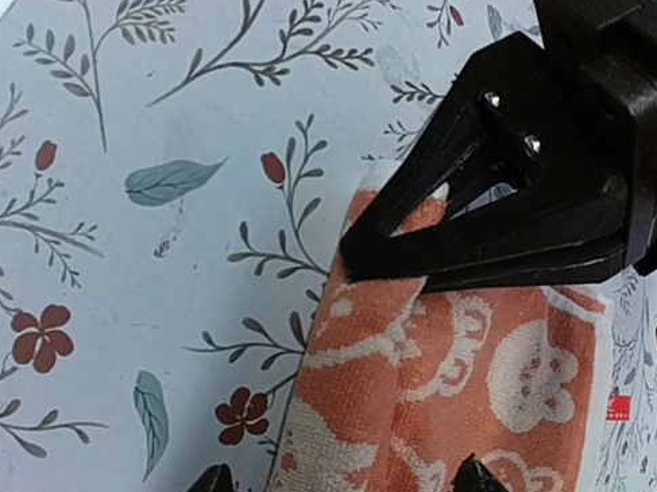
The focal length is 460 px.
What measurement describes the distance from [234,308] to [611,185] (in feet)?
0.350

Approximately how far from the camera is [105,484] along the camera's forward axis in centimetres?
10.7

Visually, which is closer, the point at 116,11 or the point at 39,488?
the point at 39,488

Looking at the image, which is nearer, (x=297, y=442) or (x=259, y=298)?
(x=297, y=442)

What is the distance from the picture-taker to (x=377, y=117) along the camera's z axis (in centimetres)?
16.8

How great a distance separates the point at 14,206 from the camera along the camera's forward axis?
10.3cm

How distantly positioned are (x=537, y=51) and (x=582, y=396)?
0.538ft

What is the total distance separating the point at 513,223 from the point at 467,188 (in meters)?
0.045

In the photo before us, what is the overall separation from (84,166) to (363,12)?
124 millimetres

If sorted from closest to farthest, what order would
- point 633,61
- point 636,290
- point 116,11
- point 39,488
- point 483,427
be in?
point 633,61, point 39,488, point 116,11, point 483,427, point 636,290

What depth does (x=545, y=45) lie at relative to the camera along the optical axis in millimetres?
112

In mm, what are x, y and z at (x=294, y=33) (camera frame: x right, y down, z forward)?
(-12, -77, 154)

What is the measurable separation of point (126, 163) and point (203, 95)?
0.108ft

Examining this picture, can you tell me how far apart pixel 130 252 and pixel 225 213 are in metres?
0.031

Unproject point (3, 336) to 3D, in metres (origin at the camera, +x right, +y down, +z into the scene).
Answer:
(-0.086, 0.024, 0.099)

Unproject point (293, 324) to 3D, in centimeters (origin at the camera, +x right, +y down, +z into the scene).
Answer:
(-1.1, 2.5, 14.3)

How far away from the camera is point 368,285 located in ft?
0.420

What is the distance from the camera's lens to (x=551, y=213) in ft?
0.322

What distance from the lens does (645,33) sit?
2.88 inches

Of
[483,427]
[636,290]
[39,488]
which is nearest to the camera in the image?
[39,488]

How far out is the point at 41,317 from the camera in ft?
0.344

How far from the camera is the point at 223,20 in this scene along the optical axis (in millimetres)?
139

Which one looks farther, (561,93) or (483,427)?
(483,427)
